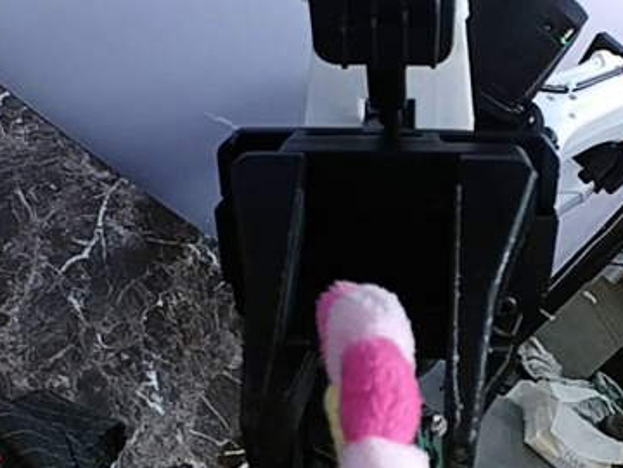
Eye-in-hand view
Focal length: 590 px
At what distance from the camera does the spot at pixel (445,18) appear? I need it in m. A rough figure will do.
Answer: Close to 0.14 m.
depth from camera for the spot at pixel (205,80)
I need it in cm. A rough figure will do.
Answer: 67 cm.
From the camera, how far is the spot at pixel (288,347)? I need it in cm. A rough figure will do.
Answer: 12 cm.
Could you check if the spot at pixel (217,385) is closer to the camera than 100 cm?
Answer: Yes
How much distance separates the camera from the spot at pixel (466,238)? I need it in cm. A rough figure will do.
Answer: It's about 13 cm away.
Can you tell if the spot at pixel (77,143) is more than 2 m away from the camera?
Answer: No
